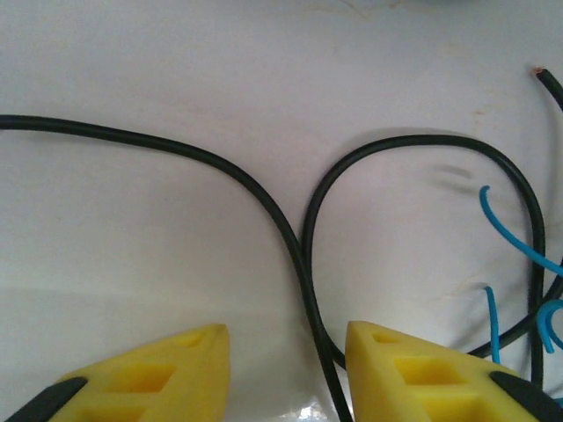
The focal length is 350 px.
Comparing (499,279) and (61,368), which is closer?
(61,368)

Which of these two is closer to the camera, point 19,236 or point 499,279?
point 19,236

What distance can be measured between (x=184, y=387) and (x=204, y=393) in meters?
0.012

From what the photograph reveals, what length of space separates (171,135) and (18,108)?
0.035 metres

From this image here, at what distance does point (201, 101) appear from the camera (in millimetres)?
89

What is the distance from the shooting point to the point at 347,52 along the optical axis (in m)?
0.097

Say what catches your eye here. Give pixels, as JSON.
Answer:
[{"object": "black cable", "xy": [263, 198]}]

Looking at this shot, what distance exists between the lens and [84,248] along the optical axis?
84 millimetres

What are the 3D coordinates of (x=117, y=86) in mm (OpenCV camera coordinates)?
(-41, -31, 84)

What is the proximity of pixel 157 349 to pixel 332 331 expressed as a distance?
0.156 feet

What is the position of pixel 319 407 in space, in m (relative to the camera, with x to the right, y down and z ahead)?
(0.011, 0.056, 0.098)

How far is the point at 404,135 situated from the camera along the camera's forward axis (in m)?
0.100

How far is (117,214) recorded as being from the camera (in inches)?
3.36

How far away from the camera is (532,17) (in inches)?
4.33

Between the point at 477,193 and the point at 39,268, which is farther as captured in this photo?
the point at 477,193

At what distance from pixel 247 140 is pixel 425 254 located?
6.2 centimetres

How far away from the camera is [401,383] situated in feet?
0.200

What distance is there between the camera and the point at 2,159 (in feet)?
0.261
